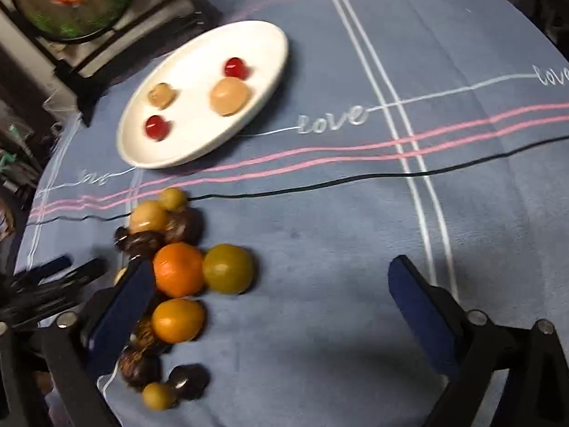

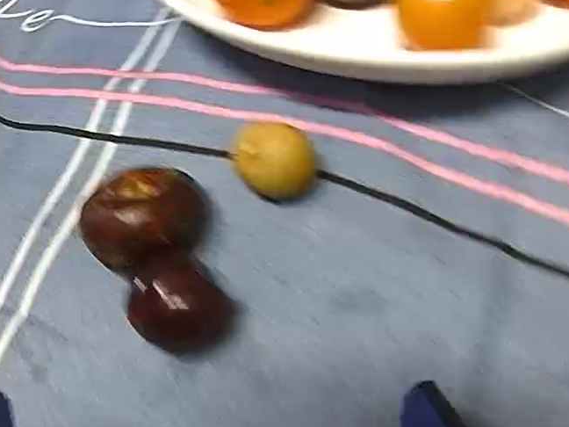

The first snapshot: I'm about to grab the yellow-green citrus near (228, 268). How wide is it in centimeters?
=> 4.0 centimeters.
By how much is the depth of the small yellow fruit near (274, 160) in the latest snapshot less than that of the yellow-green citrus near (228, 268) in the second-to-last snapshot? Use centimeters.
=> 2.6 centimeters.
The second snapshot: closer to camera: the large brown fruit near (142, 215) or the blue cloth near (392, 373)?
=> The blue cloth.
